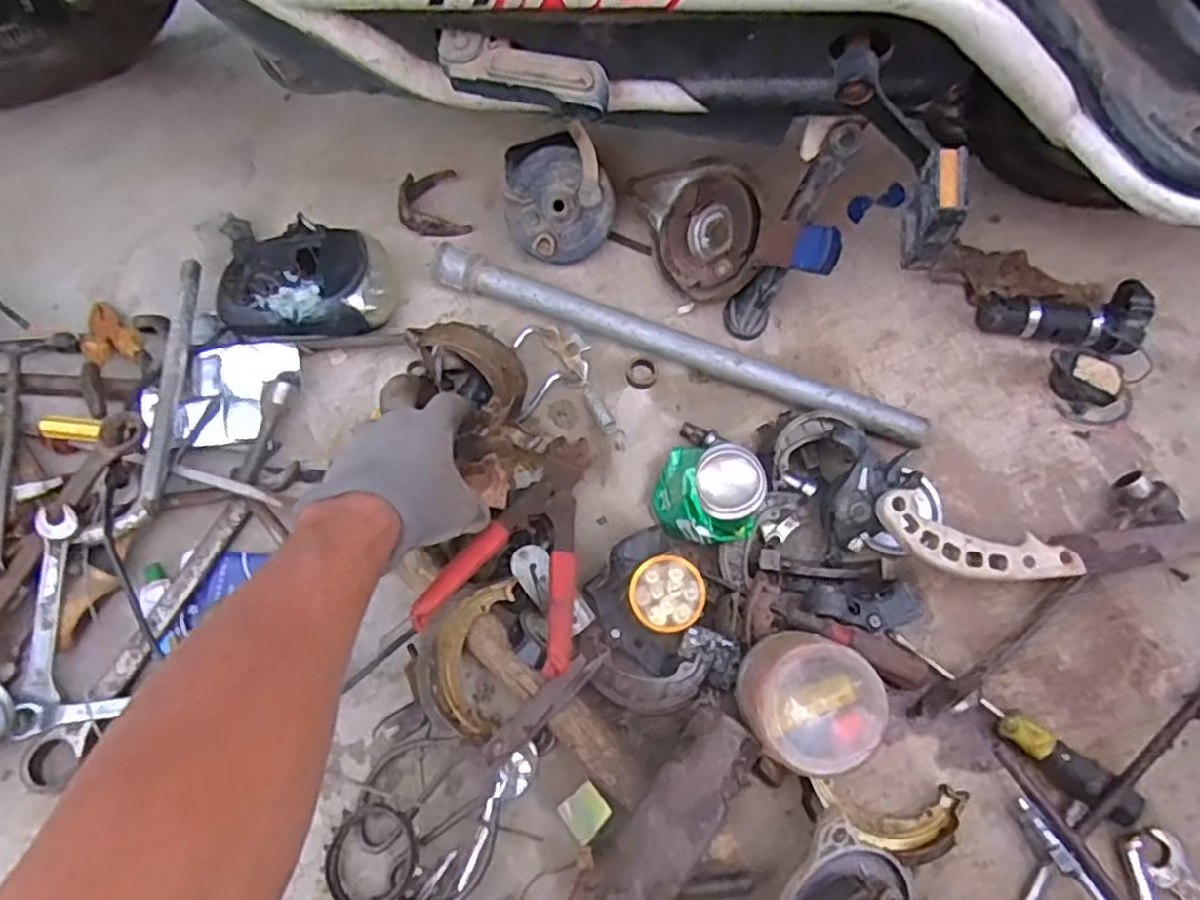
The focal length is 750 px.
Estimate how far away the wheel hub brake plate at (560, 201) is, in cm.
66.2
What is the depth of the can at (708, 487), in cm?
57.9
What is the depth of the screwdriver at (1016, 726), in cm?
55.1
